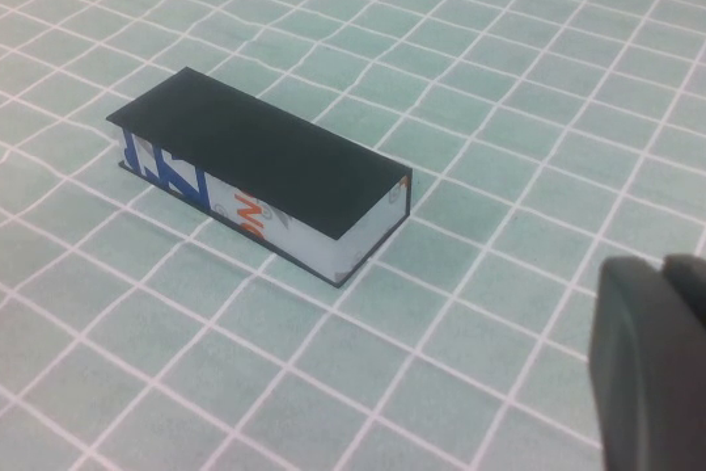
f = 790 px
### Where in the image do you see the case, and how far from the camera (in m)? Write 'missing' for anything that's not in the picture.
<258, 173>, 0.432 metres

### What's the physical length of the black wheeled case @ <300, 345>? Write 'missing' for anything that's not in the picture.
missing

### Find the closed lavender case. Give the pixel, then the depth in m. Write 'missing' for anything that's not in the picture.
missing

